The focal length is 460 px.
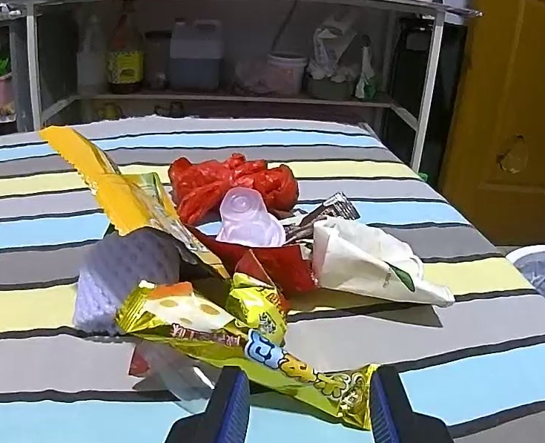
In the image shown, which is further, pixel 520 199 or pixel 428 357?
pixel 520 199

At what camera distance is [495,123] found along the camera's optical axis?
119.4 centimetres

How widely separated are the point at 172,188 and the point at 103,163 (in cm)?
21.7

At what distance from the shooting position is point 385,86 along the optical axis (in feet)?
4.655

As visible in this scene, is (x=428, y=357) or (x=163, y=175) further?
(x=163, y=175)

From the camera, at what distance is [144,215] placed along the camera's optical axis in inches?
7.67

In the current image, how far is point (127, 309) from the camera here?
7.32 inches

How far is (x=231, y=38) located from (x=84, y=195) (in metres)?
1.134

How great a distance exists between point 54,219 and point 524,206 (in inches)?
55.31

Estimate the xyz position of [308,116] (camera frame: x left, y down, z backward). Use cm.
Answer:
(-10.7, -32.0, -136.7)

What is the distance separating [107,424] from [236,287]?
9.8 cm

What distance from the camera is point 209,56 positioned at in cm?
128.4

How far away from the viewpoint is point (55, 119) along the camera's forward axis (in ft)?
3.911

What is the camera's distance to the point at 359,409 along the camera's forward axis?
0.202 meters

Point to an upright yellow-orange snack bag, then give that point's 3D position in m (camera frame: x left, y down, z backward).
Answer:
[119,187], at (0.070, -0.016, -0.200)

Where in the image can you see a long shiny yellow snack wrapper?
(245,343)

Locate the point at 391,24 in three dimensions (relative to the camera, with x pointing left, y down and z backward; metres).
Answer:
(-0.377, -0.656, -1.366)

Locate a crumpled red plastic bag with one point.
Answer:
(230, 183)

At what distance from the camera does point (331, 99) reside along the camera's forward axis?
1.340 meters

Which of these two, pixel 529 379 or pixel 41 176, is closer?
pixel 529 379
